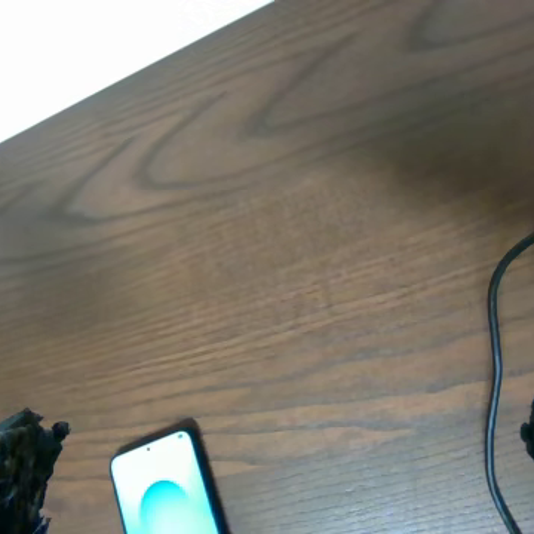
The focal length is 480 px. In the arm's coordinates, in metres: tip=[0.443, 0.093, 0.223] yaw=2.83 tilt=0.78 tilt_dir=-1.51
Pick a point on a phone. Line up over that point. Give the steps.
Phone: at (160, 472)
Going straight down, the gripper lands at: (396, 417)
Error right in the picture ≈ -0.165 m
Error up in the picture ≈ -0.039 m
Picture right, in the arm's axes = (cos(yaw), sin(yaw)) = (cos(2.83), sin(2.83)) = (-0.952, 0.307)
Picture up, in the arm's axes = (-sin(yaw), cos(yaw)) = (-0.307, -0.952)
Move = error right × picture right + error up × picture up = -0.165 × (-0.952, 0.307) + (-0.039) × (-0.307, -0.952) = (0.169, -0.014) m
New position = tip + move = (0.443, 0.093) + (0.169, -0.014) = (0.612, 0.079) m
Distance to move = √(0.169² + (-0.014)²) = 0.170 m
Lined up to begin with (within 0.02 m)? 0.170 ≥ 0.02, so no
